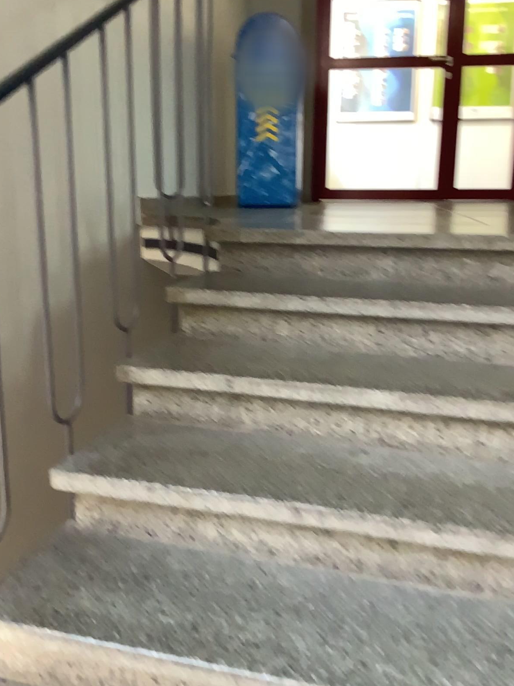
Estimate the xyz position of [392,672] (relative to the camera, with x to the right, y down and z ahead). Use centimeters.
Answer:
(23, 55, 117)

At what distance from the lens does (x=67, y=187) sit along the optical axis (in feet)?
7.01

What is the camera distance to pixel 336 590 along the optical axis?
1394mm

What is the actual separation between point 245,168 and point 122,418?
2.69 m

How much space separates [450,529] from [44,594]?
32.0 inches

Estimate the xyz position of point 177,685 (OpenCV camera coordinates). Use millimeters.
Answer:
(-145, 627, 1280)

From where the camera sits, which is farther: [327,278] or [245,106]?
[245,106]

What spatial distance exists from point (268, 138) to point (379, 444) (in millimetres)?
2823

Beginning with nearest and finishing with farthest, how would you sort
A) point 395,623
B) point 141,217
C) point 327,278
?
point 395,623 < point 327,278 < point 141,217

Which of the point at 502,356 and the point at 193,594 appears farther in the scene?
the point at 502,356

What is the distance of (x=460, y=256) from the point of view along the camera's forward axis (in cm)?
213

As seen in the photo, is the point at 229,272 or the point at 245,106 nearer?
the point at 229,272

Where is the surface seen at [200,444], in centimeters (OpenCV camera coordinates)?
(-14, 25, 172)

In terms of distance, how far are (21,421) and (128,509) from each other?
2.20 feet

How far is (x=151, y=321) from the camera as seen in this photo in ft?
9.33

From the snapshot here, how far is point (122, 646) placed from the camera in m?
1.25

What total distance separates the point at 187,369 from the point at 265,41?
2820 mm

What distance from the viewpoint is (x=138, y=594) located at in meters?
1.38

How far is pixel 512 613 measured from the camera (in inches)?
51.9

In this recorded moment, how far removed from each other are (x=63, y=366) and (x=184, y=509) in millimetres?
963

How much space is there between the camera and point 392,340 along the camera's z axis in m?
1.92

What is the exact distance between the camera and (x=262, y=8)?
450 cm

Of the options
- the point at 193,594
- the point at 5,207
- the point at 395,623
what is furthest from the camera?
the point at 5,207
